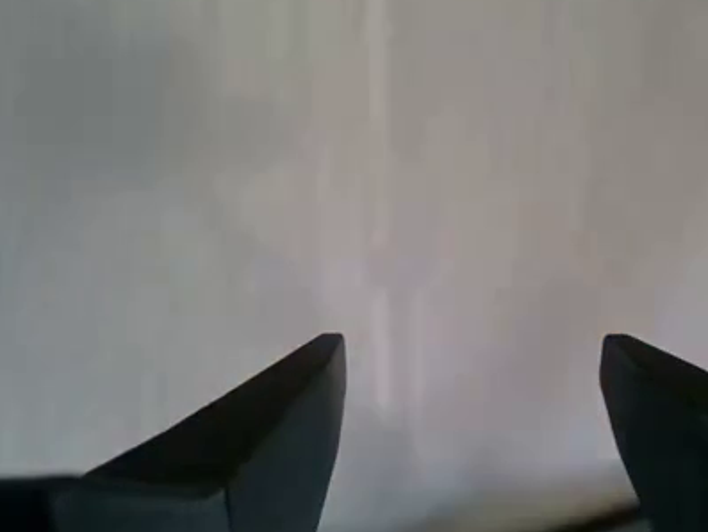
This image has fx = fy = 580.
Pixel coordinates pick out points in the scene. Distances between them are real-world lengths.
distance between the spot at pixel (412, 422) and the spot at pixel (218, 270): 13.3 cm.
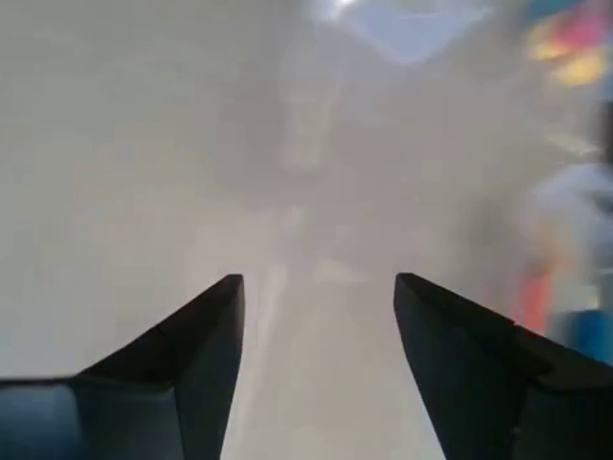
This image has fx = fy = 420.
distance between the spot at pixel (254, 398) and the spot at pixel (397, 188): 20.5 cm.
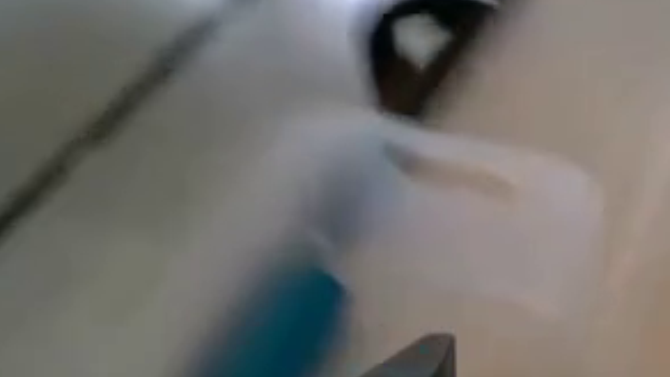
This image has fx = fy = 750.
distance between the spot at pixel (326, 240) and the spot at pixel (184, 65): 173.9 cm.
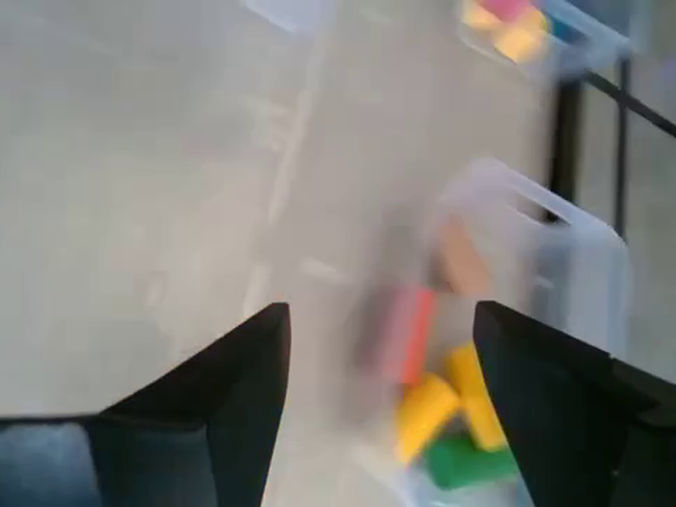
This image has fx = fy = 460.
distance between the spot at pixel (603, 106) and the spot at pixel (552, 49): 177.8 cm.
